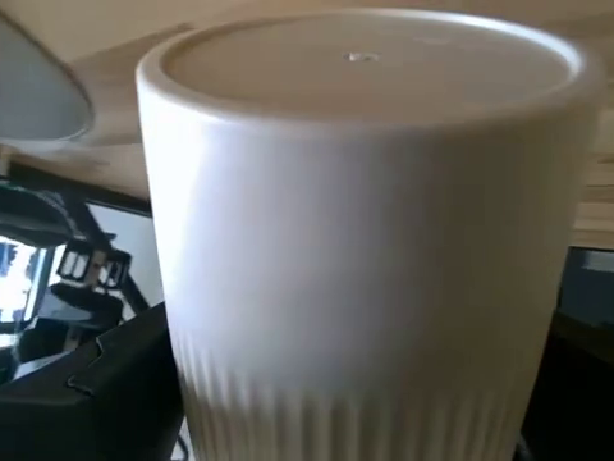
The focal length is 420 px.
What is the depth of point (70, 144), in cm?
31.3
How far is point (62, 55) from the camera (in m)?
0.148
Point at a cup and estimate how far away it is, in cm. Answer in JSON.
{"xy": [370, 135], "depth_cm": 4.2}
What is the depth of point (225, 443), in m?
0.070
